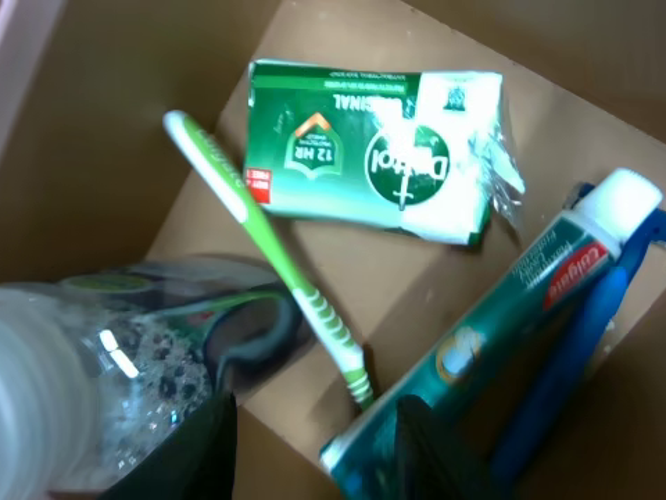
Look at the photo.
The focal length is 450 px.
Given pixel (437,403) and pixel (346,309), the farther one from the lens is pixel (346,309).
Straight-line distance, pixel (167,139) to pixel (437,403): 0.137m.
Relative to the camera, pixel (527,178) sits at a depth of 0.166m.
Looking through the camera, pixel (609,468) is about 0.125m away.
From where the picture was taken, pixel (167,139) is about 0.171m away.
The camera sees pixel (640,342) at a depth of 0.152m.
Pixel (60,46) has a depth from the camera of 0.111m.
